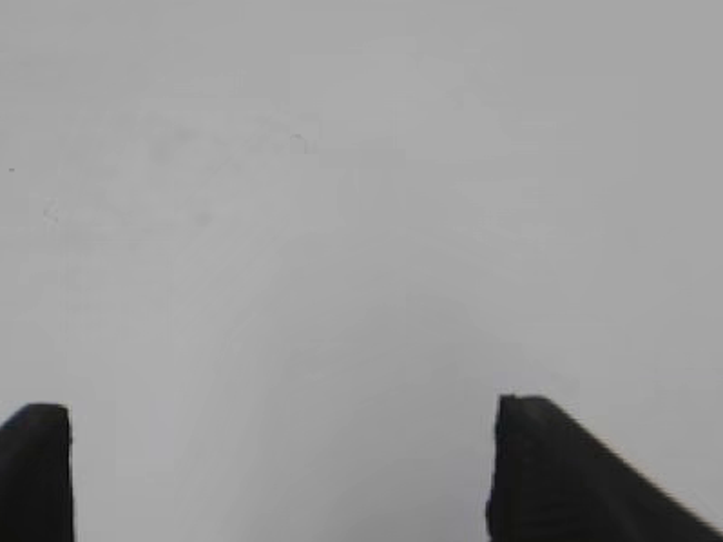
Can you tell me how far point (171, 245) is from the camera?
0.433m

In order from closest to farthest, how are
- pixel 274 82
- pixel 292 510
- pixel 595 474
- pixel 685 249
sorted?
pixel 595 474, pixel 292 510, pixel 685 249, pixel 274 82

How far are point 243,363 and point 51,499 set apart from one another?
0.952ft

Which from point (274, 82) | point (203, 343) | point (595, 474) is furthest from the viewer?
point (274, 82)

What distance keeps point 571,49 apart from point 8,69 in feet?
1.086

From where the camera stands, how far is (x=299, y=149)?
18.87 inches

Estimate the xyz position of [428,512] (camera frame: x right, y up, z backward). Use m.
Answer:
(0.027, -0.097, -0.361)

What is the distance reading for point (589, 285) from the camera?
1.437 ft

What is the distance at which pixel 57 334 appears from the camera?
397mm

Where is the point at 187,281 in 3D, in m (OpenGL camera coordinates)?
(-0.083, -0.005, -0.421)

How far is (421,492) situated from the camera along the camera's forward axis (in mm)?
366

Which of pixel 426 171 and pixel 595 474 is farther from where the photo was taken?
pixel 426 171

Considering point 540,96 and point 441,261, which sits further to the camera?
point 540,96

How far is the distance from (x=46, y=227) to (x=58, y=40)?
5.69 inches

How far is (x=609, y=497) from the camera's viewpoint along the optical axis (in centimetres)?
9.2

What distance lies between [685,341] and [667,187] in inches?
3.81

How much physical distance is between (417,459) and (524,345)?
7.8cm

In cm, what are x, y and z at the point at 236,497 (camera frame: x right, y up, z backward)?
(-5.1, -9.2, -35.8)

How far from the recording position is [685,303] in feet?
1.429

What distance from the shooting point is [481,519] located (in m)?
0.362

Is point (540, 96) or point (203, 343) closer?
point (203, 343)

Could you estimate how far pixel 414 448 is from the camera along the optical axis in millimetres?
378

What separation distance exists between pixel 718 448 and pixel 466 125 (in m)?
0.211
